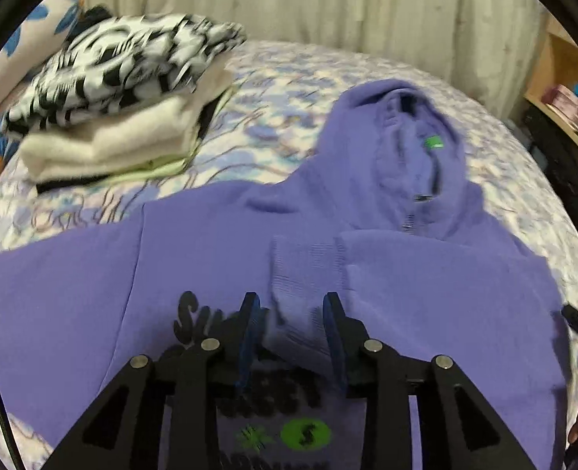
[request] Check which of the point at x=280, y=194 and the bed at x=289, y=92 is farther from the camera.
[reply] The bed at x=289, y=92
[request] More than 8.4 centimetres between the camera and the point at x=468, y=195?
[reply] Yes
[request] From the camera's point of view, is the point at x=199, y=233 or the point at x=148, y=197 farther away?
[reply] The point at x=148, y=197
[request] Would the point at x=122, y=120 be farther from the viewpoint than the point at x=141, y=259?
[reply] Yes
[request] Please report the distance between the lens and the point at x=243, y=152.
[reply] Approximately 25.1 centimetres
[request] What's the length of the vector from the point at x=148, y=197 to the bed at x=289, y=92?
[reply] Approximately 28.4 centimetres
